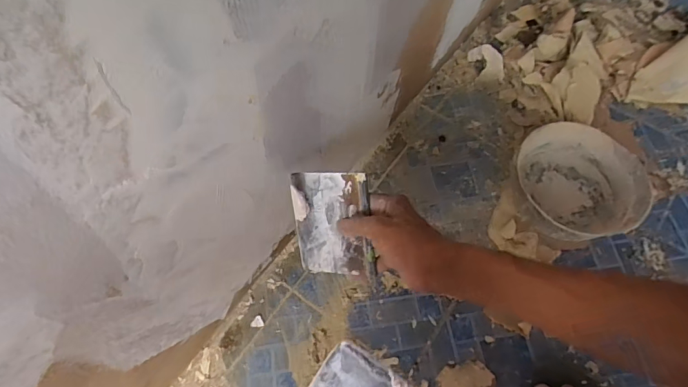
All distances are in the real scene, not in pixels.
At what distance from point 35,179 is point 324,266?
1.010 feet

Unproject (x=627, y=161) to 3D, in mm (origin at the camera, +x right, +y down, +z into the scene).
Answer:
(437, -49, 649)

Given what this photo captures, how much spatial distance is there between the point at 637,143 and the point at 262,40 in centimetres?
70.3

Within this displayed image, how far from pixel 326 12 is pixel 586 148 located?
0.527 metres

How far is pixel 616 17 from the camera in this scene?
84.6cm

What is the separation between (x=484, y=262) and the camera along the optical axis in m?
0.340

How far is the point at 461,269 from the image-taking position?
354mm

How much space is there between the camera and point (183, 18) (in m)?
0.245

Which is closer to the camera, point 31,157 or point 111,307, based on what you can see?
point 31,157

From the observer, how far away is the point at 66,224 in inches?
10.16

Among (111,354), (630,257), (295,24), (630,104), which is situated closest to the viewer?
(295,24)

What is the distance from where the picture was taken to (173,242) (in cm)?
37.2

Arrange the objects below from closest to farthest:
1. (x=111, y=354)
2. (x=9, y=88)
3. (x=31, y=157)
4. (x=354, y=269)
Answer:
(x=9, y=88)
(x=31, y=157)
(x=111, y=354)
(x=354, y=269)

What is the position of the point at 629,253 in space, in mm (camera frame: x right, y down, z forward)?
(436, 92, 643)

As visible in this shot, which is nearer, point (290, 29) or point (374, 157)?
point (290, 29)

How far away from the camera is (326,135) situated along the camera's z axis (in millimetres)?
533

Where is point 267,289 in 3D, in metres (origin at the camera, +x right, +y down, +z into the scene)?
(-0.113, 0.143, 0.622)

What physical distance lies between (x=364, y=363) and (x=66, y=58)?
19.9 cm

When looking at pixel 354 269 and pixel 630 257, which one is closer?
pixel 354 269

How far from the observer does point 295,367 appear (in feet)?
1.883

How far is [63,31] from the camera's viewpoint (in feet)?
0.636

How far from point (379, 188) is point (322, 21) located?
361mm

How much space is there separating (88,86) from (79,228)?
3.86 inches
